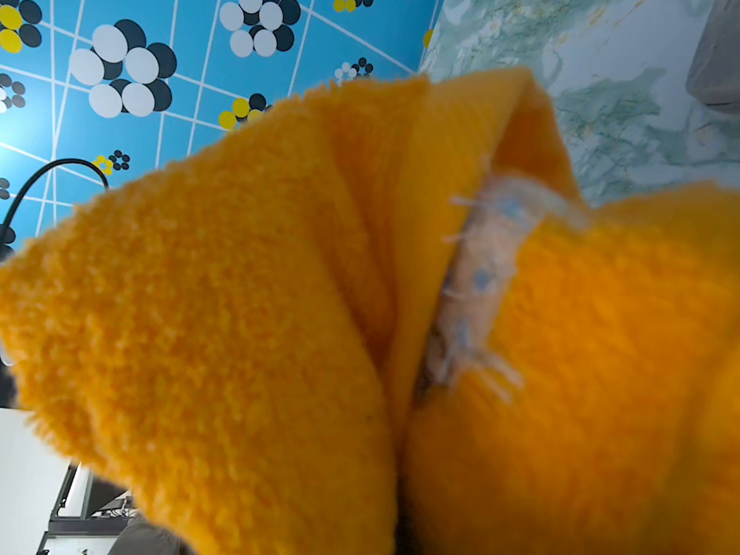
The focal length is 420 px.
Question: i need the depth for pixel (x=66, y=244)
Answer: Close to 0.052 meters.

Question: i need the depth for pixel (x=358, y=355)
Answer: Close to 0.061 meters.

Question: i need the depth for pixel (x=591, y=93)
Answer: Close to 0.353 meters.

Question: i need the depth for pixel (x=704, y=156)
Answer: Close to 0.273 meters.

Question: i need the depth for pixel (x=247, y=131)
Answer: Close to 0.065 meters.

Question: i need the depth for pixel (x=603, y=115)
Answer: Close to 0.338 meters.

